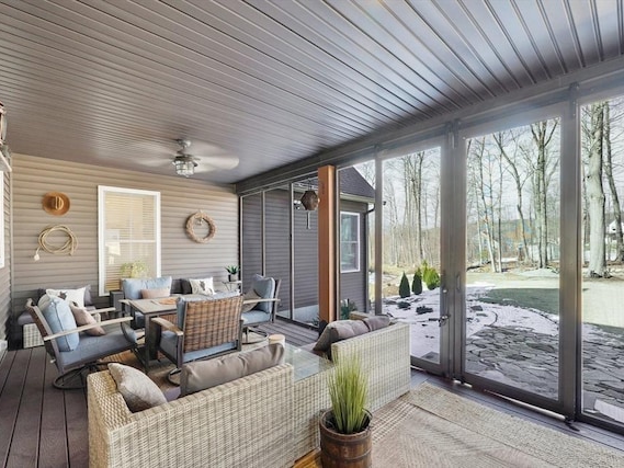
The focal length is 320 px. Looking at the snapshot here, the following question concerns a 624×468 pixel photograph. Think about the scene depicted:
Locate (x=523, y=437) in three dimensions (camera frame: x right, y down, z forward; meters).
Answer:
(1.60, 1.54, 2.32)

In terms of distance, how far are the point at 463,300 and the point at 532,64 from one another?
226 cm

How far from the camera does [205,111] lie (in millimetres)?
3469

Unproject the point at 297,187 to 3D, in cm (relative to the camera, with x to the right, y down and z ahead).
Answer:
(-28, -96, 665)

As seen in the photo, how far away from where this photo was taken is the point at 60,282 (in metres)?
5.43

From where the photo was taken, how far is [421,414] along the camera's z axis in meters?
2.67

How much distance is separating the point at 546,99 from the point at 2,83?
4762mm

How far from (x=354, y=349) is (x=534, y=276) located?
1894mm

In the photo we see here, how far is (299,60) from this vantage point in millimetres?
2485

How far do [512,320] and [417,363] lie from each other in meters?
1.16

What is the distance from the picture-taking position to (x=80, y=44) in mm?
2302

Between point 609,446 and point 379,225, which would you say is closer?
point 609,446

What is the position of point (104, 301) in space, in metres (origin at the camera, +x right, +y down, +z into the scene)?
(-3.65, 1.20, 5.80)

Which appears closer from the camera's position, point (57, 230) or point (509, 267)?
point (509, 267)

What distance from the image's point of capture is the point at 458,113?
3363mm

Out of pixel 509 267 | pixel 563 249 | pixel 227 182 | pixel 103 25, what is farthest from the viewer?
pixel 227 182

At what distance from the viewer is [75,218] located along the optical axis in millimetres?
5556

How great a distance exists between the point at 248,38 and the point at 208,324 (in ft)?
8.38

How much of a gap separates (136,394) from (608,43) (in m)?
3.79

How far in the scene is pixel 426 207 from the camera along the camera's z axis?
3.82 m

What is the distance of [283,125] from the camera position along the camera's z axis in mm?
3892

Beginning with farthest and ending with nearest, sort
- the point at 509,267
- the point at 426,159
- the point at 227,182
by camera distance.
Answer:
the point at 227,182 → the point at 426,159 → the point at 509,267

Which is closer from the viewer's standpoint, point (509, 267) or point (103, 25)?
point (103, 25)
